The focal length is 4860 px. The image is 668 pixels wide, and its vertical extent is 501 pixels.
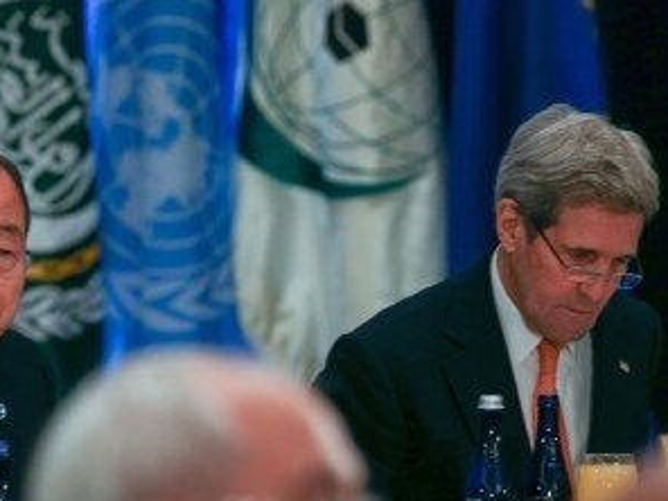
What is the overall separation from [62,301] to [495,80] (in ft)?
4.53

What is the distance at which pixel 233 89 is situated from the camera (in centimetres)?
1244

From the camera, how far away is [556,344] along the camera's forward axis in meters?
9.74

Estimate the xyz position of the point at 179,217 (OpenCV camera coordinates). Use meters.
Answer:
(-0.38, -0.08, 11.87)

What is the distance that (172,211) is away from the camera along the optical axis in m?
11.9

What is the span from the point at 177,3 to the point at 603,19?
4.33 feet

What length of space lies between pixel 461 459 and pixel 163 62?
2.89 metres

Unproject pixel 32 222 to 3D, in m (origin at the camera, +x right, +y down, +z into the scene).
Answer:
(-0.71, -0.07, 11.56)

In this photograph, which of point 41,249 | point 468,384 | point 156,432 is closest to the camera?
point 156,432

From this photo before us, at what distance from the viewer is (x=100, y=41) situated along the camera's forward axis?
1204cm

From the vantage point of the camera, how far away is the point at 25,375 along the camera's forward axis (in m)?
9.07

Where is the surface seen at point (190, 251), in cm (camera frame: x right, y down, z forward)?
(-35, 0, 1188)

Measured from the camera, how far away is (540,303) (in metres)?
9.58

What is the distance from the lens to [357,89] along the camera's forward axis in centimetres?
1211

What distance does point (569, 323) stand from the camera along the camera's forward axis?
958 cm

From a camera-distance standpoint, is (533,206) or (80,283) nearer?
(533,206)

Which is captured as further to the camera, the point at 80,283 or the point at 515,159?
the point at 80,283

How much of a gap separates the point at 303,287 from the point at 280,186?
0.90 ft

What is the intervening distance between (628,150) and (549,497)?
1.16 meters

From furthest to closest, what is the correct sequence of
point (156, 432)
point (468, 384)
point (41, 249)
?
1. point (41, 249)
2. point (468, 384)
3. point (156, 432)

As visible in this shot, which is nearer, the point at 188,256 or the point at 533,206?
the point at 533,206

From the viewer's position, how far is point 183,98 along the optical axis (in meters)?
12.0

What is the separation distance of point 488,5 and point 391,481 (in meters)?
3.19
